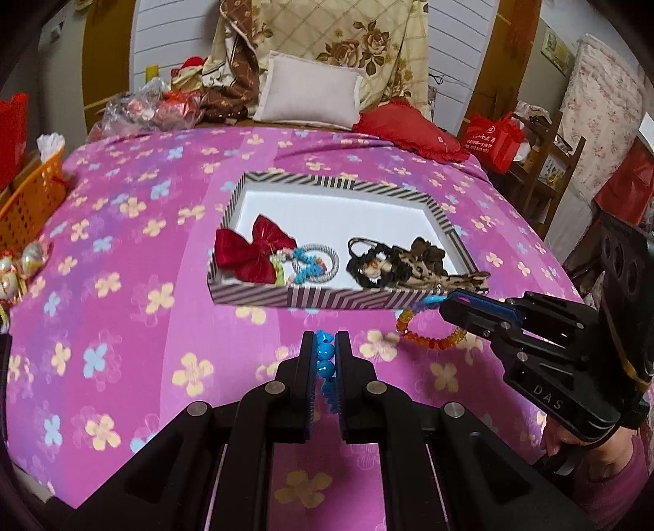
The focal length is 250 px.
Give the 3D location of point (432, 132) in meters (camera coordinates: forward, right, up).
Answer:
(0.701, 0.355, 0.480)

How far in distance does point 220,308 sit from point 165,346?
0.230 feet

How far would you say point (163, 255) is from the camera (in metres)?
0.265

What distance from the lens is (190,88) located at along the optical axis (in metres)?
0.673

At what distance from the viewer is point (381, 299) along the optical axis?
9.85 inches

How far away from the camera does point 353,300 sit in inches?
9.74

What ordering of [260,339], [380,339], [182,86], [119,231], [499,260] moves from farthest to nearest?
[182,86] → [499,260] → [119,231] → [380,339] → [260,339]

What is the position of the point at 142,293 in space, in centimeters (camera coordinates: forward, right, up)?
(22.5, -20.7, -2.1)

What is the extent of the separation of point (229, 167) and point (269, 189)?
0.366 ft

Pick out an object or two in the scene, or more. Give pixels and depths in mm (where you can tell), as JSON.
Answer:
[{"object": "blue bead bracelet", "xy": [326, 370]}, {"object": "pink flowered bedspread", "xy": [123, 266], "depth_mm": 241}, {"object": "red bow", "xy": [254, 253], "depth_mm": 262}, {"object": "grey hair tie", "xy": [323, 262]}, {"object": "white pillow", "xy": [311, 92], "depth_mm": 765}, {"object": "striped tray", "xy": [286, 296], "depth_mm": 234}]

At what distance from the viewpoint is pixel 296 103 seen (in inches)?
29.94

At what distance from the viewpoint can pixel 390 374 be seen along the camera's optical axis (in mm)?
221

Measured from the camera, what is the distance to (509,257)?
406 millimetres

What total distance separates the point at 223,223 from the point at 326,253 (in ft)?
0.429

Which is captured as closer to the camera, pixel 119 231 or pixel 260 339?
pixel 260 339

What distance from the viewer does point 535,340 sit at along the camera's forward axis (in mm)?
104

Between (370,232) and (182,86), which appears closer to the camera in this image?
(370,232)

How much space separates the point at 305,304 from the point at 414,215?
0.280m
